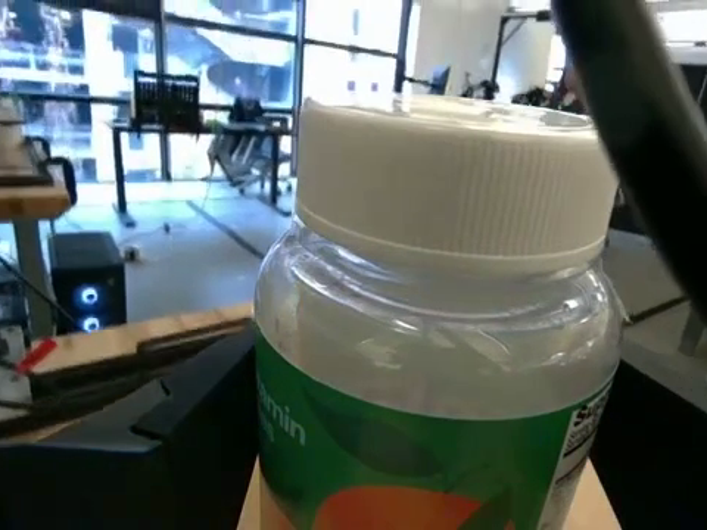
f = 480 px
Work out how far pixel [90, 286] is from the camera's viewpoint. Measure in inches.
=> 70in
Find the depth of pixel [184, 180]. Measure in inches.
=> 180in
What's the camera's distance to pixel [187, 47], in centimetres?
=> 431cm
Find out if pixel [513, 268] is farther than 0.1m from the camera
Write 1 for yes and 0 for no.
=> 0
